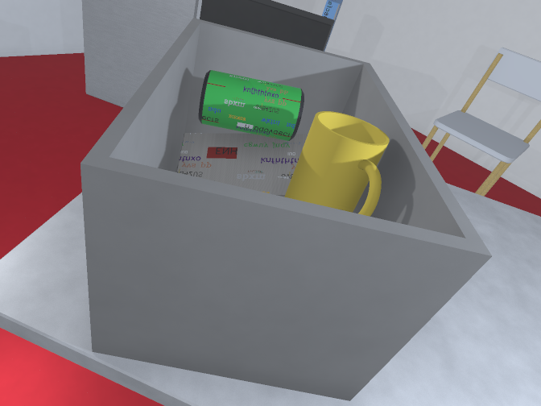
- quick q: the mug at (x=339, y=163) farther from cam than the can at (x=250, y=105)? (Y/N)
= N.
- quick q: the spot at (x=336, y=298) farther from cam than the spot at (x=118, y=389)? (Y/N)
= N.
- quick q: the spot at (x=4, y=269) farther from cam than the spot at (x=117, y=280)? (Y/N)
= Y.
- quick q: the spot at (x=343, y=236) farther from cam than the spot at (x=539, y=289)? (Y/N)
= N.
